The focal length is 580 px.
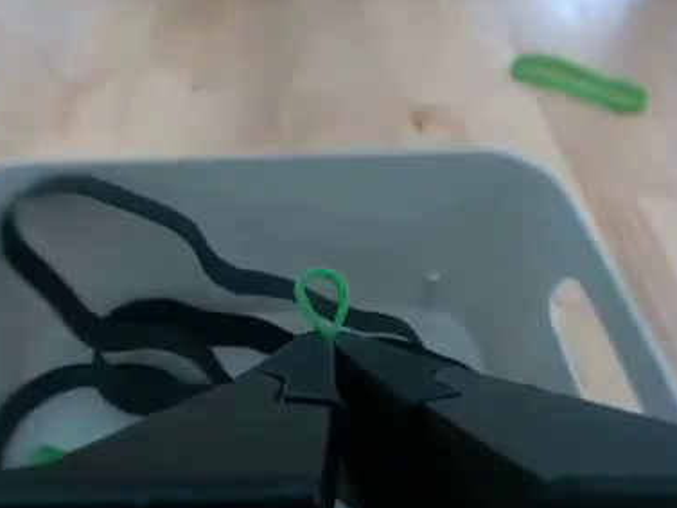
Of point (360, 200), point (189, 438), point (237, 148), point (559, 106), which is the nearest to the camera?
point (189, 438)

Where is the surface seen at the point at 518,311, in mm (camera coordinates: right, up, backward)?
(58, -19, -198)

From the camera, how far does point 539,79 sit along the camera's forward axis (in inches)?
12.74

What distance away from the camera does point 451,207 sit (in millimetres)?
189

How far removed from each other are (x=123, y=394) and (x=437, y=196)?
0.12 meters

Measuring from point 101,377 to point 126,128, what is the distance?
140mm

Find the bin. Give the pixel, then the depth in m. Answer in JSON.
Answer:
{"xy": [227, 194], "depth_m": 0.170}

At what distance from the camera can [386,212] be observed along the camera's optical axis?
0.601 feet

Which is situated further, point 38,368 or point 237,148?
point 237,148

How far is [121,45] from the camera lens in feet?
1.04

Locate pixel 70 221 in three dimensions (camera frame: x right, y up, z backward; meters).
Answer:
(-0.083, 0.010, -0.173)

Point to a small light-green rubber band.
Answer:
[320, 300]

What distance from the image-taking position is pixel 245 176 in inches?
6.55

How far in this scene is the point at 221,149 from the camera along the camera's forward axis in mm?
272

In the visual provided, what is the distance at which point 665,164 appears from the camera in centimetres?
28.8

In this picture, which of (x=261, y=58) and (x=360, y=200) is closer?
(x=360, y=200)

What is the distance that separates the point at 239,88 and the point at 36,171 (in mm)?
157

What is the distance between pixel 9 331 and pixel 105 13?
23.3 centimetres

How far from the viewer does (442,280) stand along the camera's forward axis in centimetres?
20.6
